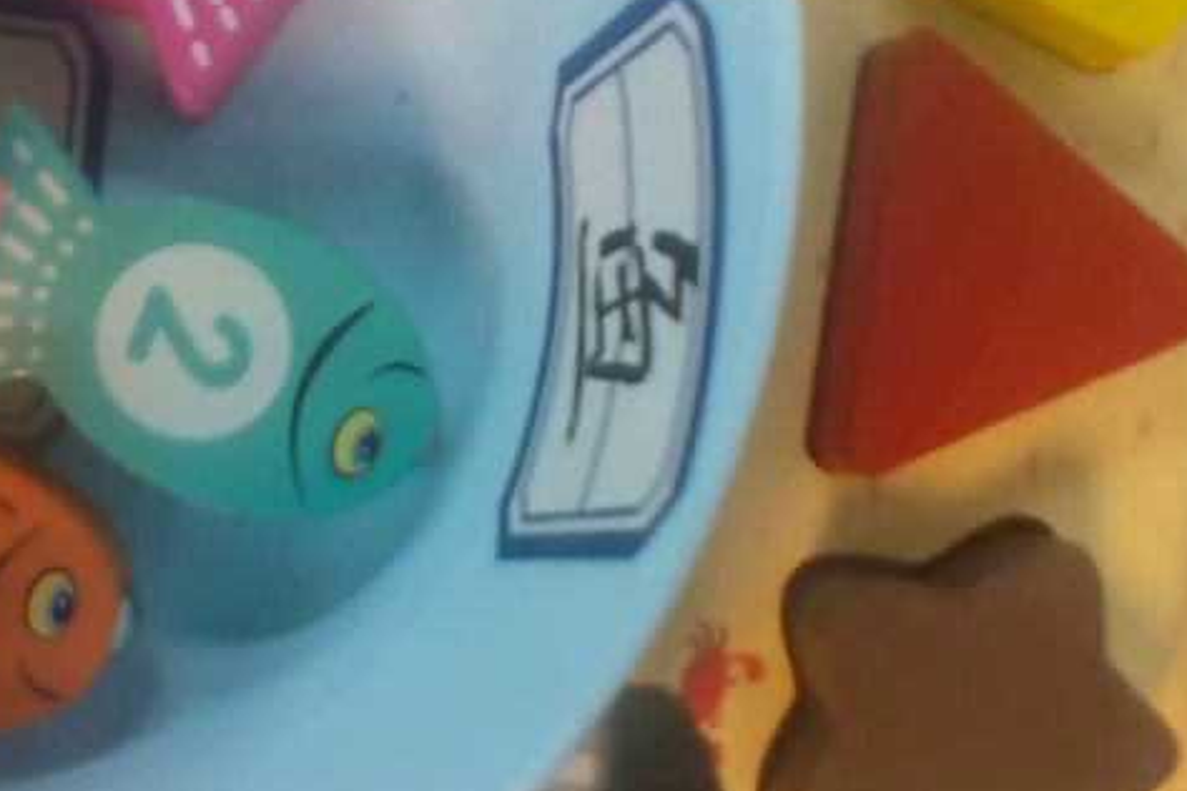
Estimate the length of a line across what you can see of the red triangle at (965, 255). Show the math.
Physical size ~ 3.2 cm
Edges: (876, 50), (1030, 405)
Size in pixels = sqrt((1030 - 876)**2 + (405 - 50)**2) = 387 px
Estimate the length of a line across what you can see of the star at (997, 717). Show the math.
Physical size ~ 3.4 cm
Edges: (783, 615), (1150, 790)
Size in pixels = sqrt((1150 - 783)**2 + (790 - 615)**2) = 407 px
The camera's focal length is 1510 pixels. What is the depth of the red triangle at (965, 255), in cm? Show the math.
Distance from the camera = focal length * physical size / size in pixels = 1510 * 3.2 / 387 = 12.5 cm
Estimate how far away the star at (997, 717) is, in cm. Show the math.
Distance from the camera = focal length * physical size / size in pixels = 1510 * 3.4 / 407 = 12.6 cm
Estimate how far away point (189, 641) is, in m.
0.13
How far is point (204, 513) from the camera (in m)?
0.13
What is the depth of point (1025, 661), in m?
0.13
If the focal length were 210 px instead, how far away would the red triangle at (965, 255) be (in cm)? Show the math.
Distance from the camera = focal length * physical size / size in pixels = 210 * 3.2 / 387 = 1.7 cm
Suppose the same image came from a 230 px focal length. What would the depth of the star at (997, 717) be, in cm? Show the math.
Distance from the camera = focal length * physical size / size in pixels = 230 * 3.4 / 407 = 1.9 cm
